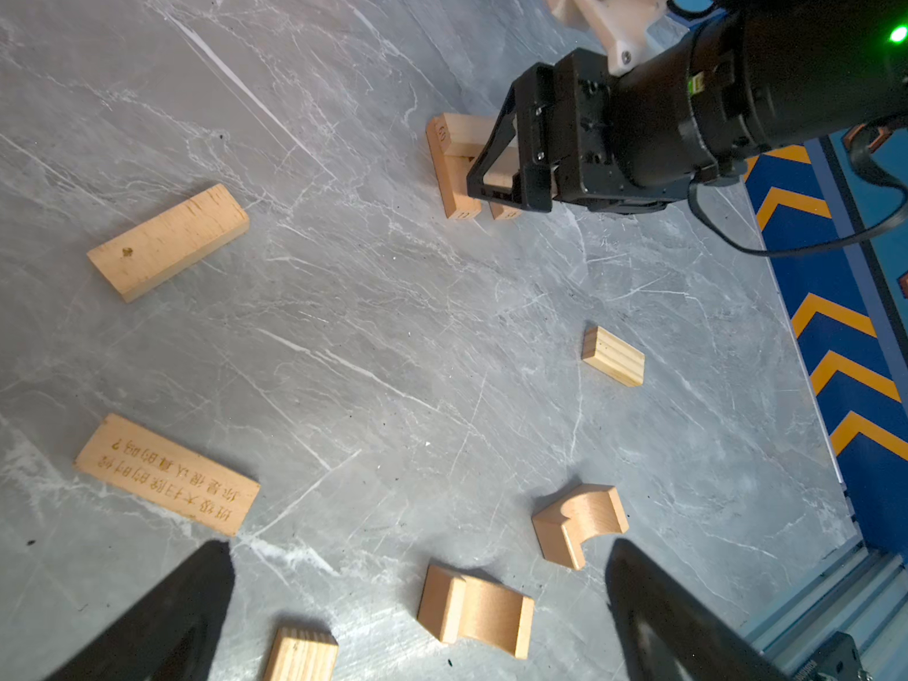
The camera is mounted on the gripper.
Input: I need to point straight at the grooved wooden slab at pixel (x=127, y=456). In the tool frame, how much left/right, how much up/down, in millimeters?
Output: left 131 millimeters, down 36 millimeters
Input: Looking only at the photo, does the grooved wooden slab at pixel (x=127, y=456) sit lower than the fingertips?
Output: no
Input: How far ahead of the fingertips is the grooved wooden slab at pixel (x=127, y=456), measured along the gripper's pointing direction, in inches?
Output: 3.0 inches
